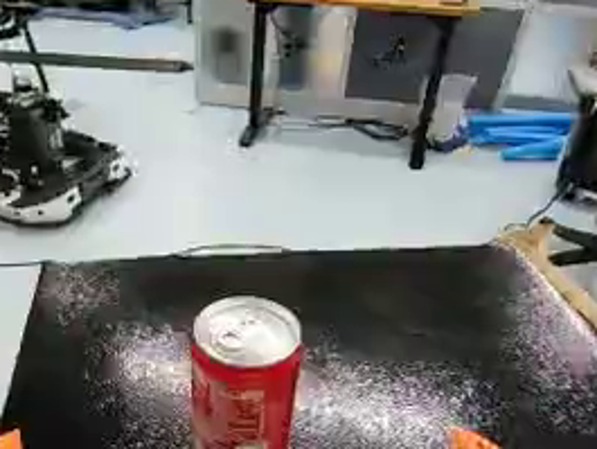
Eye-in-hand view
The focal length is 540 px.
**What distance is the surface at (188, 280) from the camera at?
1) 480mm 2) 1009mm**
1

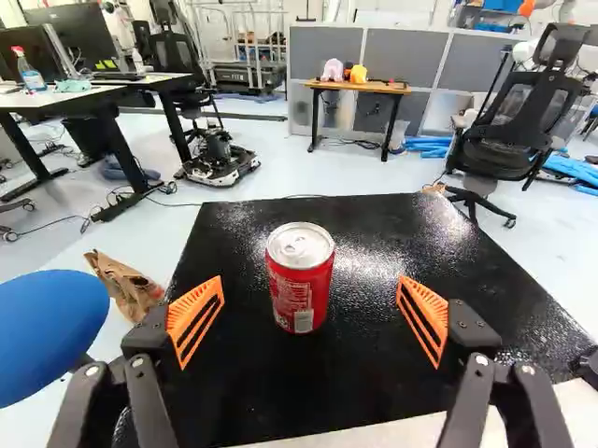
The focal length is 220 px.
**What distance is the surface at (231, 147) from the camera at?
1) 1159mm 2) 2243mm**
2

